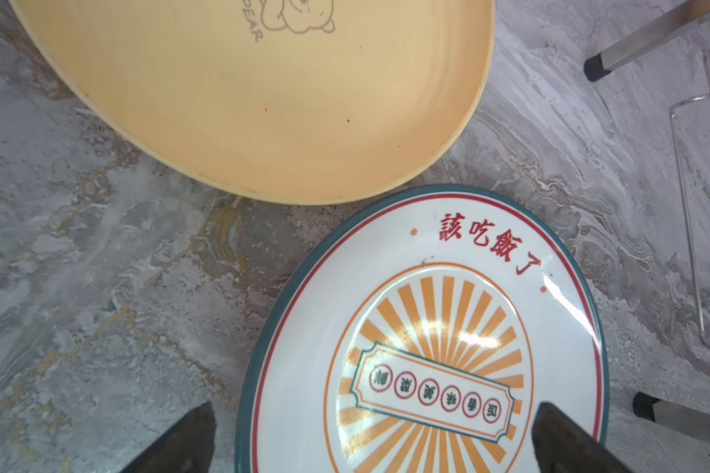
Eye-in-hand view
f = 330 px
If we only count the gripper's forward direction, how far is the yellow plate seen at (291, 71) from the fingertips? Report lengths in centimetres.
Still 11.2 centimetres.
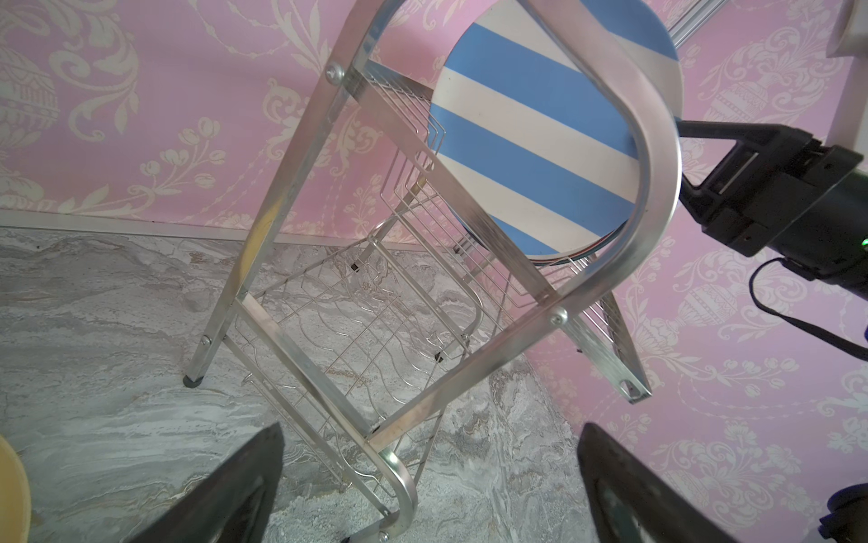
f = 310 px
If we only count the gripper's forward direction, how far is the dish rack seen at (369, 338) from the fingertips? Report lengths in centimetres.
Still 34.6 centimetres.
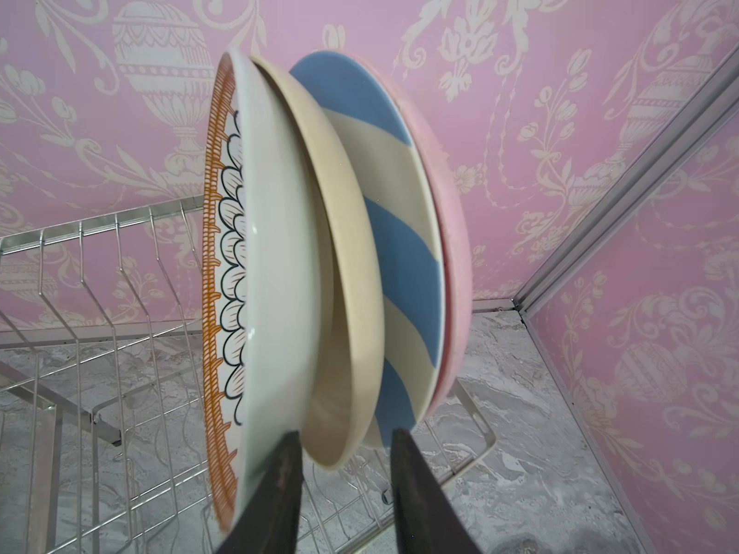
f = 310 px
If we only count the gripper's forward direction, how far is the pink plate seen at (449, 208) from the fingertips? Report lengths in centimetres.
Still 3.9 centimetres.
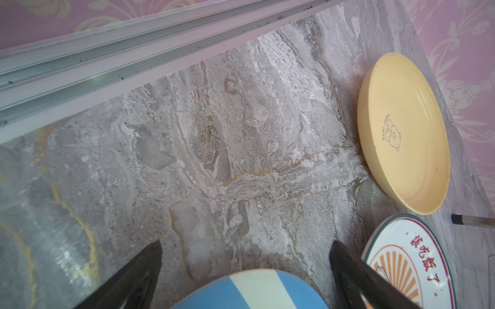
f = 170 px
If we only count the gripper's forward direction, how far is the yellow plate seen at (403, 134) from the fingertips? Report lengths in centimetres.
Still 18.0 centimetres.
